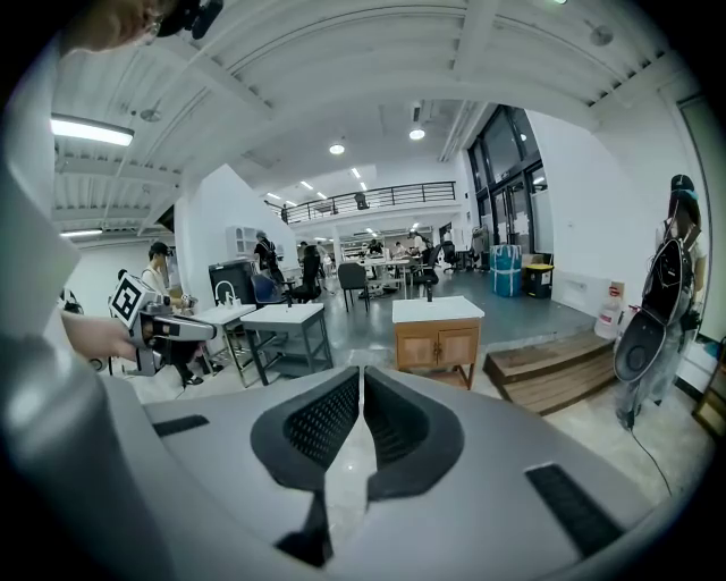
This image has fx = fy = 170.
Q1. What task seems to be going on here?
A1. Someone is using hand-held grippers in a large workshop, perhaps to record a demonstration.

Q2. how far apart the point at <252, 323> and the cabinet seen at <436, 331>
A2. 1.50 meters

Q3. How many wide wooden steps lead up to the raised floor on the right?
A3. Two

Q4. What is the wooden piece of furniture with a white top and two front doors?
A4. A small cabinet

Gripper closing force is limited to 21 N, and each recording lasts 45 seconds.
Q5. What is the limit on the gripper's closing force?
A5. 21 N

